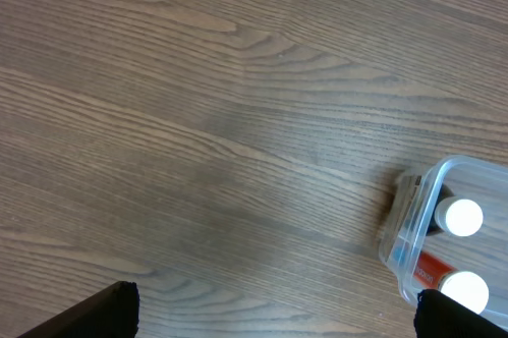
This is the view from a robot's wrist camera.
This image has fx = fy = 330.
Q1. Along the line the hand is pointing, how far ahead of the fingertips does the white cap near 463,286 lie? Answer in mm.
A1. 107 millimeters

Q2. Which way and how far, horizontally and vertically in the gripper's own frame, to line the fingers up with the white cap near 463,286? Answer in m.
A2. Right 0.134 meters; down 0.096 meters

